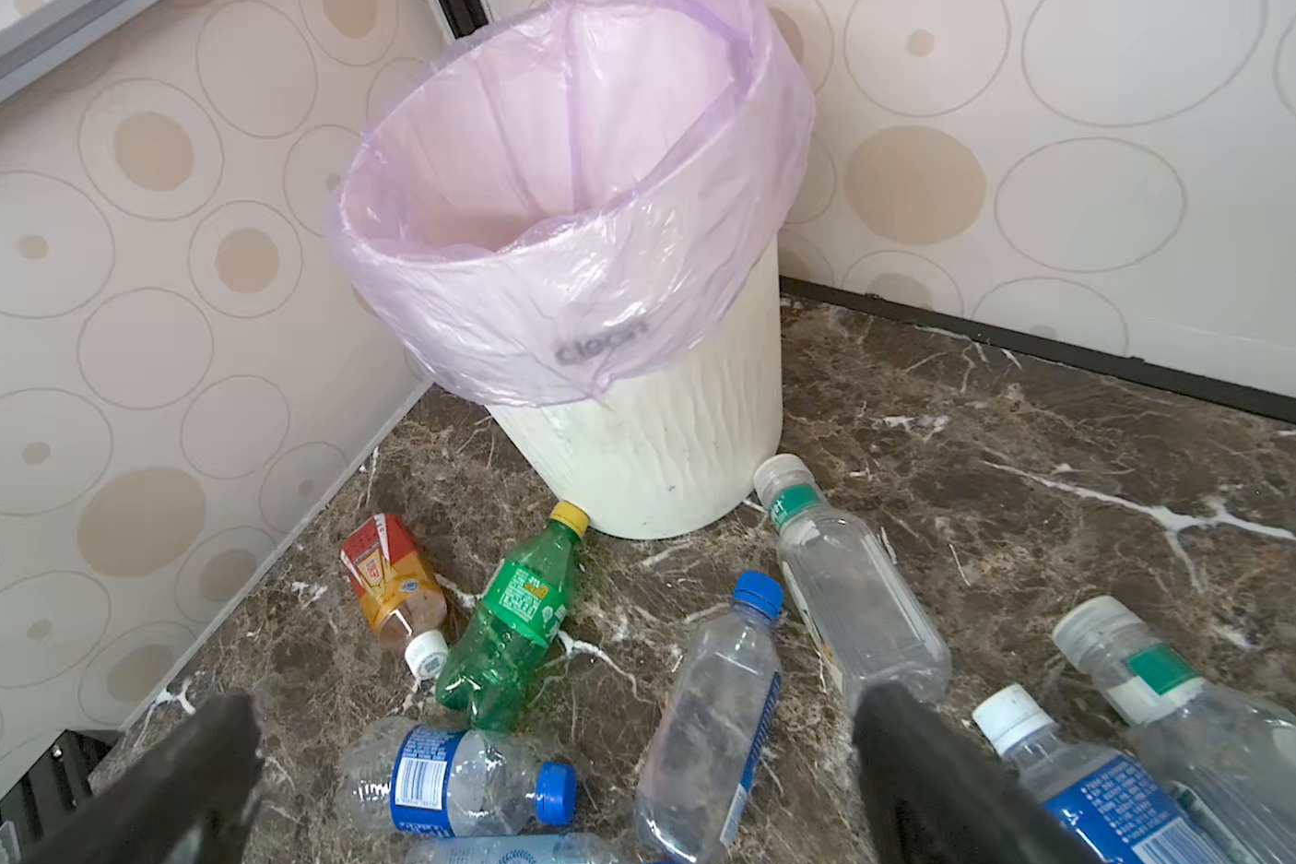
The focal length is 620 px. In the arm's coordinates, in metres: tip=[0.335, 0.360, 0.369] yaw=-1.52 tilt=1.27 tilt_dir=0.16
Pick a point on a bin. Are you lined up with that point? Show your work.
Bin: pixel (649, 434)
Where the gripper would land if it went straight down: below the image
Error right in the image ≈ -0.010 m
Error up in the image ≈ 0.213 m
Image right, in the arm's axes = (cos(yaw), sin(yaw)) = (cos(-1.52), sin(-1.52)) = (0.051, -0.999)
Image up, in the arm's axes = (-sin(yaw), cos(yaw)) = (0.999, 0.051)
Move = error right * image right + error up * image up = -0.010 * (0.051, -0.999) + 0.213 * (0.999, 0.051) = (0.212, 0.021) m
New position = tip + move = (0.335, 0.360) + (0.212, 0.021) = (0.547, 0.381) m
Length of the move = sqrt(0.212^2 + 0.021^2) = 0.213 m
Lined up (within 0.02 m)? 0.213 >= 0.02, so no
